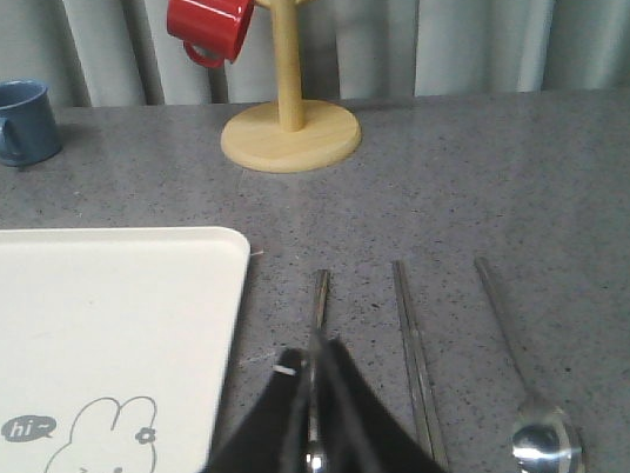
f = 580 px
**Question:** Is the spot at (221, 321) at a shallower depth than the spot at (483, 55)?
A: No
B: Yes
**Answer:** B

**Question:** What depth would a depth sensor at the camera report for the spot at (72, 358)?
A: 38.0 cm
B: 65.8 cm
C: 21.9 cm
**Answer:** A

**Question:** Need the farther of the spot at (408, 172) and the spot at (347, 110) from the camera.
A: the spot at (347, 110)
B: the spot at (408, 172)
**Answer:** A

